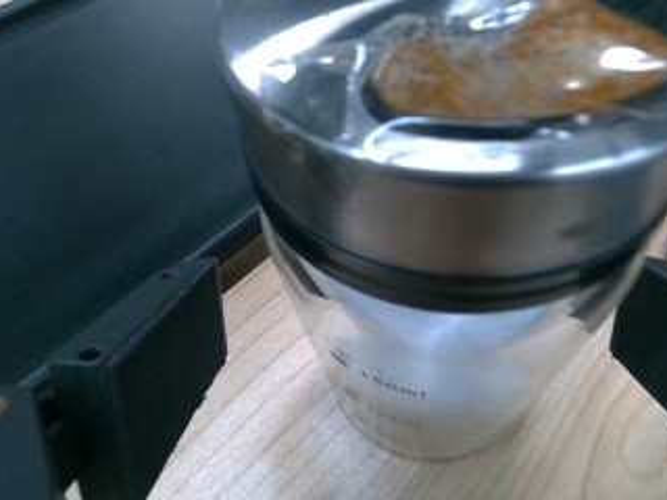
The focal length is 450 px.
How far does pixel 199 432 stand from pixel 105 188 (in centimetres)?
8.1

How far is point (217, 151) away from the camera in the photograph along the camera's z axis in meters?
0.141

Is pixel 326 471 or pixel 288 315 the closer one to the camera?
pixel 326 471

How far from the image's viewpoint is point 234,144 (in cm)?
14.2

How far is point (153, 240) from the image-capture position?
124 mm

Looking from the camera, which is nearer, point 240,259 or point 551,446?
point 551,446

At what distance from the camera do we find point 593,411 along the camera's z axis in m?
0.088

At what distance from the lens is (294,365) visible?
10.1 centimetres

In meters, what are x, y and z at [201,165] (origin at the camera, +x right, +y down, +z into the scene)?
(-0.039, -0.025, 0.139)

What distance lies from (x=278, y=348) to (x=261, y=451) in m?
0.022

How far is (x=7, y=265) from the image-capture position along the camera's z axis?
125 mm

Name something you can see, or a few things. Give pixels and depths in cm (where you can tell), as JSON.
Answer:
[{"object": "jar", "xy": [451, 240]}, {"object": "wooden table", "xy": [274, 438], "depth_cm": 9.3}]

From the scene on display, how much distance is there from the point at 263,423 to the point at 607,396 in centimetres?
7.2

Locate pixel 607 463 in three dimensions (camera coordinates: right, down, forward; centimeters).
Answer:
(5.3, 4.1, 8.2)

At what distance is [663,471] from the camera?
80mm

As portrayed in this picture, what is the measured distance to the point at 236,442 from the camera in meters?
0.093

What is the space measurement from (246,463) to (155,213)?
0.073 meters
